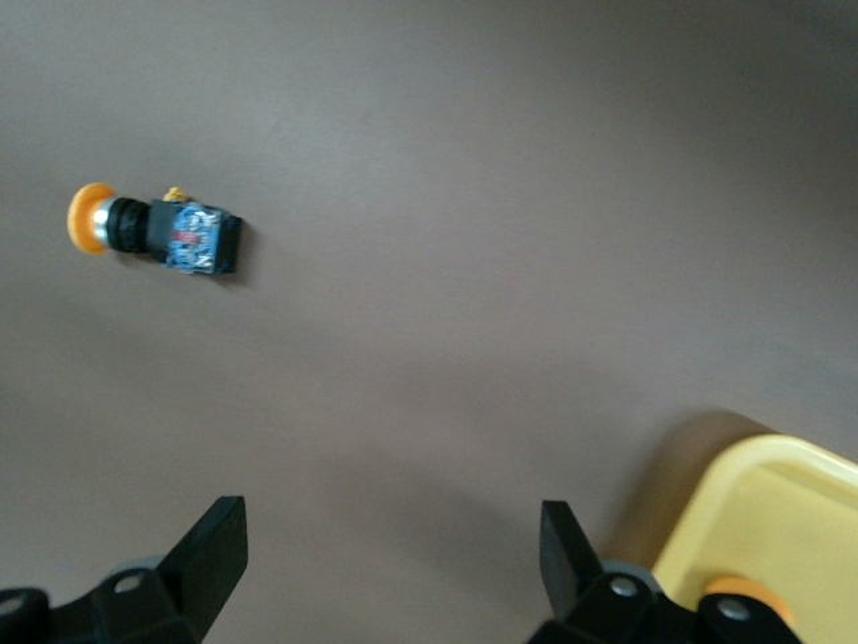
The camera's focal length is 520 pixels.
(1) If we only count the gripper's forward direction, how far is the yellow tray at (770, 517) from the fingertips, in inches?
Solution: 4.7 in
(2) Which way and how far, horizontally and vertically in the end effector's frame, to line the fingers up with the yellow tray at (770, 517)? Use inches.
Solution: right by 8.0 in / down by 2.5 in
